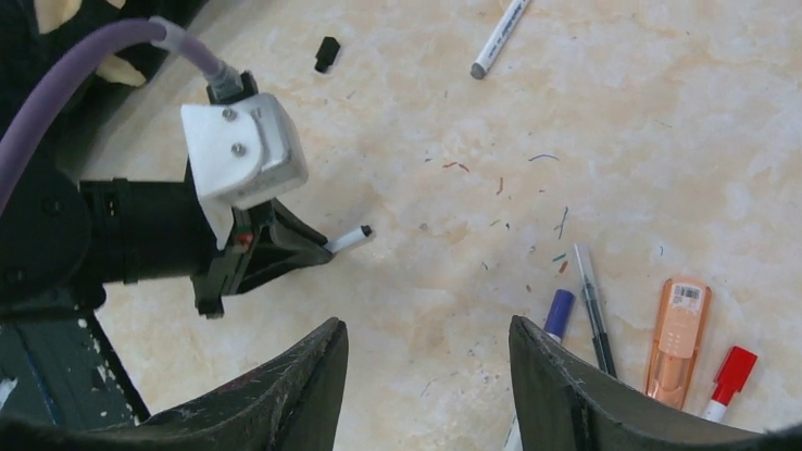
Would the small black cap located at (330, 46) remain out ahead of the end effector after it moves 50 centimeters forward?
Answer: No.
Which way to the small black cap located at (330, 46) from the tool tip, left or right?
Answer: My answer: left.
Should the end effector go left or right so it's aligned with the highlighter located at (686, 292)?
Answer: right
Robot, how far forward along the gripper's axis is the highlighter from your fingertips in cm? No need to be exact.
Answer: Roughly 9 centimeters ahead of the tips.
